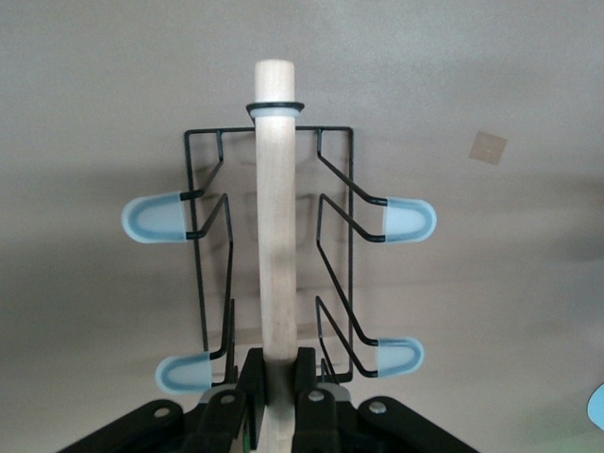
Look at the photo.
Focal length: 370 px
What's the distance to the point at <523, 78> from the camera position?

0.301 m

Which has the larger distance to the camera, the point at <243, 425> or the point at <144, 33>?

the point at <144, 33>

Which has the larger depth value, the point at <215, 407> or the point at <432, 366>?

the point at <432, 366>

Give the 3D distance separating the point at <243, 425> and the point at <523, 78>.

0.332 m

